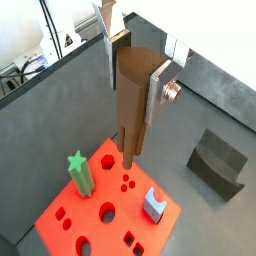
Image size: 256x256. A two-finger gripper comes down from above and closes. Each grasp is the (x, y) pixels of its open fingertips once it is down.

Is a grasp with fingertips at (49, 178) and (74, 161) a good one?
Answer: No

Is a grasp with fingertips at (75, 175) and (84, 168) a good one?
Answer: No

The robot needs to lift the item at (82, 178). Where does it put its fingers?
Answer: [[67, 181], [92, 163]]

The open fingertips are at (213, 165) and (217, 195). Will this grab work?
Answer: Yes

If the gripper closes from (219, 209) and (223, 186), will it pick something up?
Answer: No

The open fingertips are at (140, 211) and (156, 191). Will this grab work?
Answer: Yes

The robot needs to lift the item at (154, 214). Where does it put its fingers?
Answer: [[146, 218], [158, 199]]

